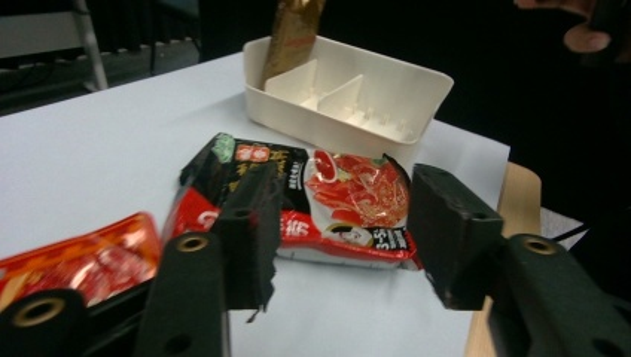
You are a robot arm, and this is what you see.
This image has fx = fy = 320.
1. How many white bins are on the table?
There is one white bin on the table.
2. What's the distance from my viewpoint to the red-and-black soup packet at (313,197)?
11.5 inches.
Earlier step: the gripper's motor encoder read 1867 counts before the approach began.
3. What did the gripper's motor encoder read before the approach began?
1867 counts
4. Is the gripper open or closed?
It is open.
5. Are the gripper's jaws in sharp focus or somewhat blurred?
The gripper's jaws look somewhat blurred.
